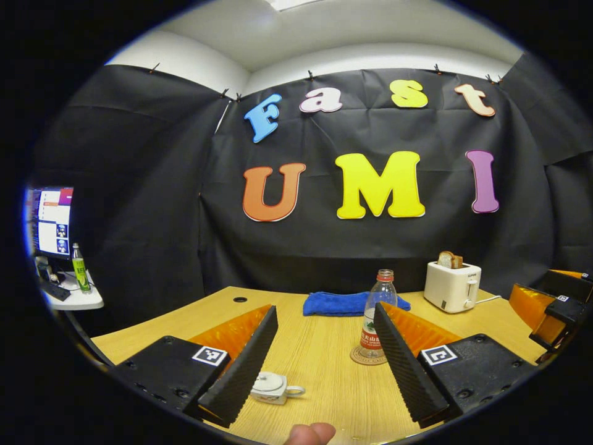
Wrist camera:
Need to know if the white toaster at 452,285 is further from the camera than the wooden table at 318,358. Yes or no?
Yes
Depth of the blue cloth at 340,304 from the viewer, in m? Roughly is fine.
~0.57 meters
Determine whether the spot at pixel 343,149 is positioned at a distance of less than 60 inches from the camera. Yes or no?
Yes
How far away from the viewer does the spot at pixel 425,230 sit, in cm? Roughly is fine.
~59 centimeters
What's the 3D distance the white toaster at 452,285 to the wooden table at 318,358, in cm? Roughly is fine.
~42 centimeters
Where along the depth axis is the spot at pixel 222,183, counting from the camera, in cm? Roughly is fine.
~95 centimeters
